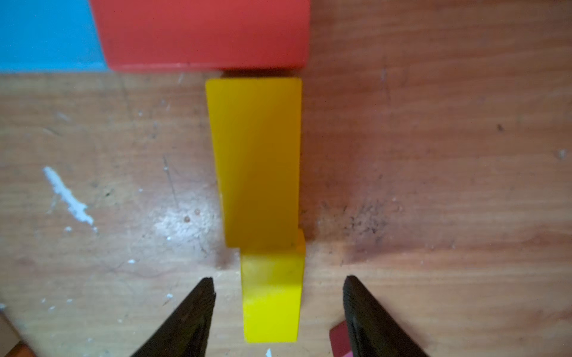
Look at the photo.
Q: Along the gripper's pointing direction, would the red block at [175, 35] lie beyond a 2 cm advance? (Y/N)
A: N
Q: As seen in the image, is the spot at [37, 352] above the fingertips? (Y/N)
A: N
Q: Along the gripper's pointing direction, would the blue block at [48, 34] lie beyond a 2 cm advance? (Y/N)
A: N
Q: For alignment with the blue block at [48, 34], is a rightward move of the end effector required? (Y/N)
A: N
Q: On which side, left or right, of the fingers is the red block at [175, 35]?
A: Left
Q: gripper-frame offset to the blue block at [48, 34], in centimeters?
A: Left 6.9 cm; up 9.6 cm; forward 0.7 cm
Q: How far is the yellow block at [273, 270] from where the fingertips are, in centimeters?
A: 1.4 cm
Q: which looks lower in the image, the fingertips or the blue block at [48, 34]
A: The fingertips
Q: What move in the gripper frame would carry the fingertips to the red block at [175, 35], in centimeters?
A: Left 3.2 cm; up 9.6 cm; forward 0.8 cm
